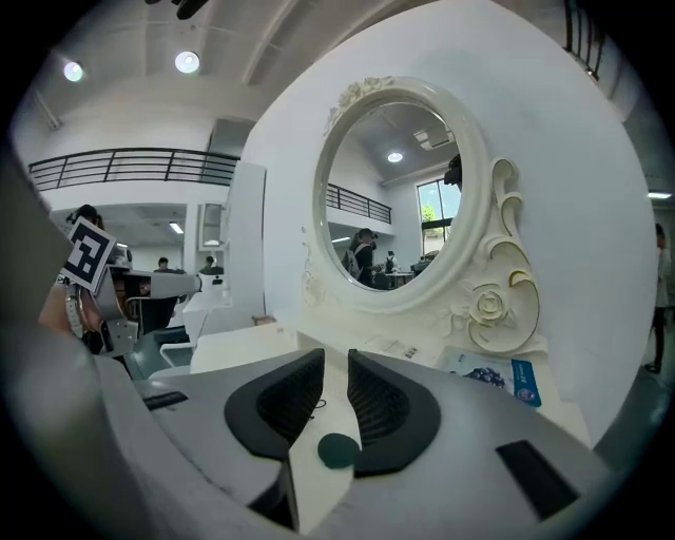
The distance from the camera to the surface at (236, 145) is 314.3cm.
Subtracting the depth of the surface at (320, 160) from that of the surface at (229, 159) gives 230.9cm.
Taking depth into account, the surface at (320, 217) and the surface at (320, 160) are 21.2cm apart.
Relative to the camera, the surface at (320, 217) sits at a depth of 54.8cm.
In camera coordinates, the surface at (345, 378) has a depth of 31.3cm.
The direct distance between the surface at (345, 378) and the surface at (229, 159) works out to 448.9cm.
